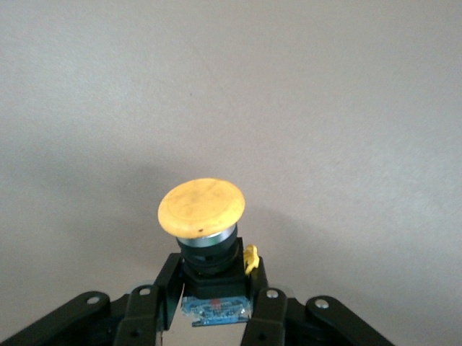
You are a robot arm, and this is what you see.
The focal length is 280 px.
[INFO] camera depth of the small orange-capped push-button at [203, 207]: 11.8 centimeters
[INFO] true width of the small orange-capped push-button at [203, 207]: 3.8 centimeters
